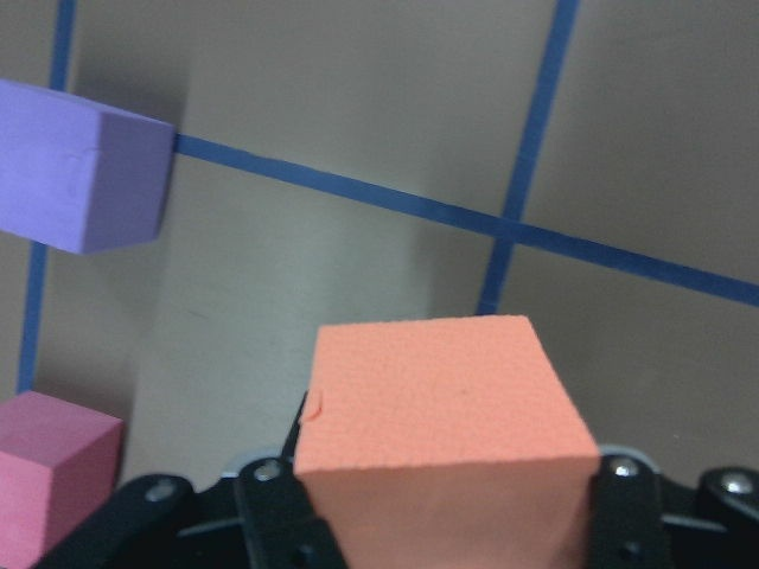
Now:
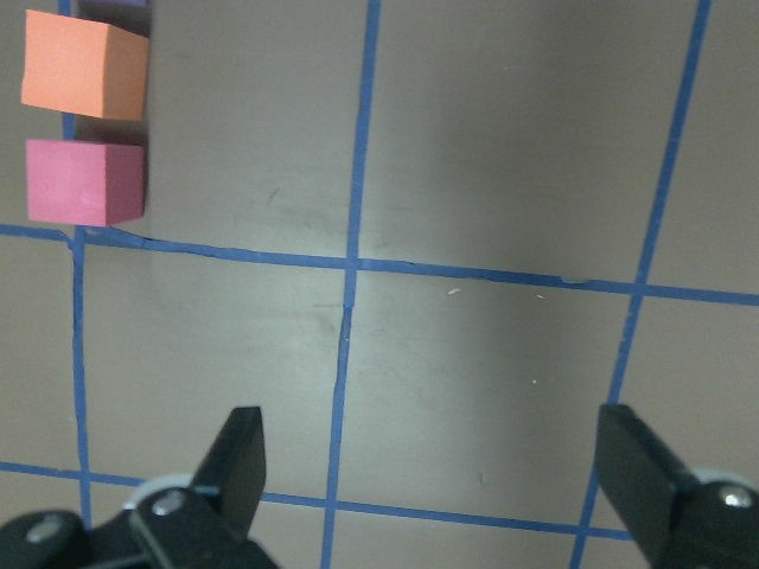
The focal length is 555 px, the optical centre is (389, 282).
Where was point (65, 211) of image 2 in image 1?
out of view
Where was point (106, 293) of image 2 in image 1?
out of view
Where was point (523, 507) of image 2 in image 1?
out of view
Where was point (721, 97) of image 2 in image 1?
out of view
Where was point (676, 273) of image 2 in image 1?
out of view
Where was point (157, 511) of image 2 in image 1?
on the gripper
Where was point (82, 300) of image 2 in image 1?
out of view
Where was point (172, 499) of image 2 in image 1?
on the gripper
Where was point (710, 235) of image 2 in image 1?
out of view
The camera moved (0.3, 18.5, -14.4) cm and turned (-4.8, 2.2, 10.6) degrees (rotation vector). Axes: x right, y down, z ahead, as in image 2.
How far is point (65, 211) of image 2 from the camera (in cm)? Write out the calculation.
Match in image 1: out of view, so can't triangulate
Depth by eye ≈ 41.5 cm
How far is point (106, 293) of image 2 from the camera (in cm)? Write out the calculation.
Match in image 1: out of view, so can't triangulate
Depth by eye ≈ 48.5 cm
